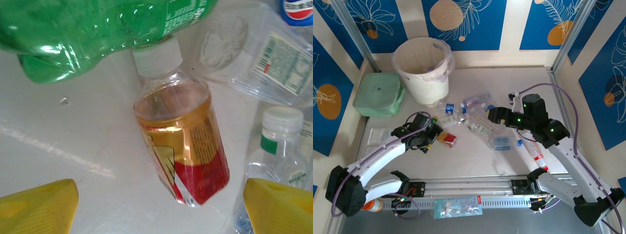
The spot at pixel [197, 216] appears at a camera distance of 26.6 centimeters.
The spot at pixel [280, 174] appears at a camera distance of 22.8 centimeters.
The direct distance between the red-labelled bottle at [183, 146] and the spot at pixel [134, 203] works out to 11.3 centimeters.
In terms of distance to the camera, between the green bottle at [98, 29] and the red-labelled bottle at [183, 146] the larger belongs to the red-labelled bottle.
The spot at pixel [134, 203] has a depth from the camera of 20.3 centimeters.
